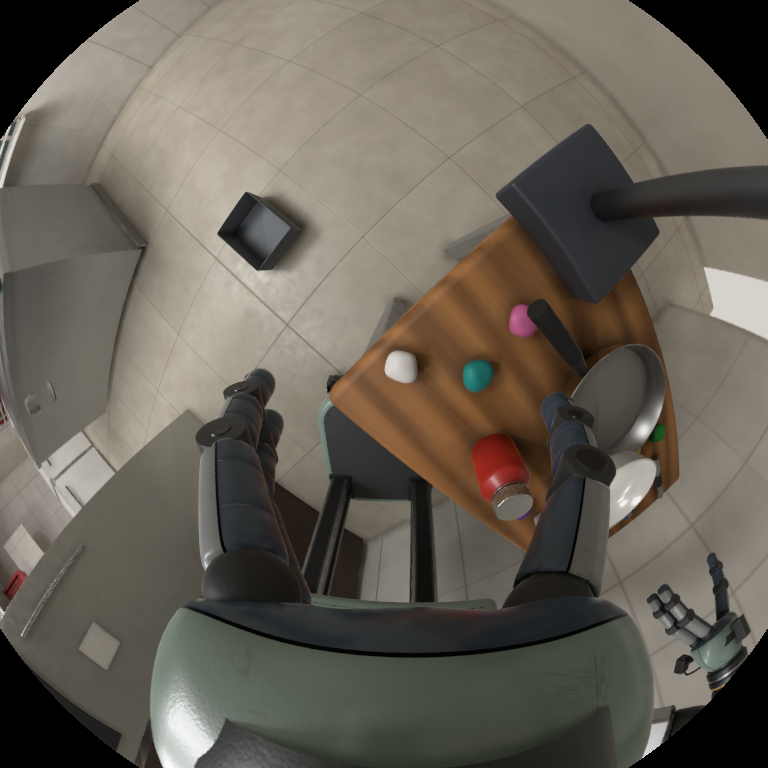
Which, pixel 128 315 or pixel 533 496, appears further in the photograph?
pixel 128 315

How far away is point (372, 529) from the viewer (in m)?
1.68

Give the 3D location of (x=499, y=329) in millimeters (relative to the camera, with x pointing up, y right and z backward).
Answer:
(57, 121, -267)

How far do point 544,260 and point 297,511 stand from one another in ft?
5.68

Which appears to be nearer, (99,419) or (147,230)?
(147,230)

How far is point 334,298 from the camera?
1.09m

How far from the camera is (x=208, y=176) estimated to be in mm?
859

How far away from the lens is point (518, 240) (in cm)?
22.7

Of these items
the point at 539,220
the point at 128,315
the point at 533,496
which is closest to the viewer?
the point at 539,220

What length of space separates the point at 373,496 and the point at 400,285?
92.6 centimetres

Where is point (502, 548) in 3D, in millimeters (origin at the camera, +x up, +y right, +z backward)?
(-719, 518, -972)

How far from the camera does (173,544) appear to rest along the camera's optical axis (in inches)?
32.83

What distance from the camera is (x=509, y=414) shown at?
1.006ft

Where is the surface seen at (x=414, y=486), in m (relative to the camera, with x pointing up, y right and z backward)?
(-0.426, 0.127, -1.082)

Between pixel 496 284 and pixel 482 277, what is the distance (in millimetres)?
16

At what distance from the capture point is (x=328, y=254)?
1.02 metres

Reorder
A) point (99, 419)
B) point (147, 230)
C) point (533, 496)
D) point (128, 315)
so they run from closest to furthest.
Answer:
point (533, 496) < point (147, 230) < point (128, 315) < point (99, 419)

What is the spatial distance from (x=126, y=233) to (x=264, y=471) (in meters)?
1.86

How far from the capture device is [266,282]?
1078mm

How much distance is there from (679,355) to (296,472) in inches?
84.42

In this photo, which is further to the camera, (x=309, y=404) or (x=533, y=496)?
(x=309, y=404)

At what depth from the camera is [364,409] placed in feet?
1.04

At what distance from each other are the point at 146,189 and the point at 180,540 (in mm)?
1882
